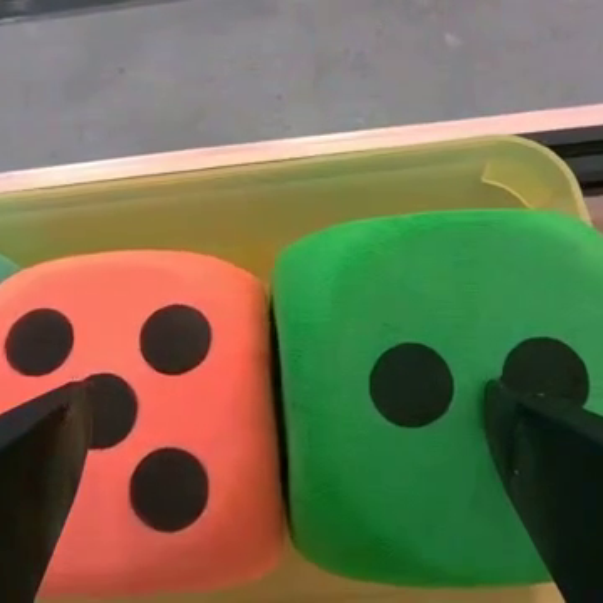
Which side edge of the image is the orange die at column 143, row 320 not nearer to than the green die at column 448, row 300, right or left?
right
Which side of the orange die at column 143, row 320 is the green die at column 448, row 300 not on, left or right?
left
